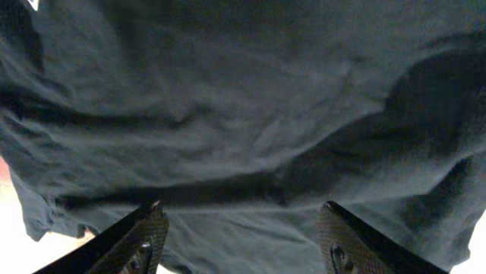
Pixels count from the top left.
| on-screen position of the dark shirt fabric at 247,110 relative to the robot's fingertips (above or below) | above |
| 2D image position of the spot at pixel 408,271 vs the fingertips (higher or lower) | lower |
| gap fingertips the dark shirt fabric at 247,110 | 0.10 meters |
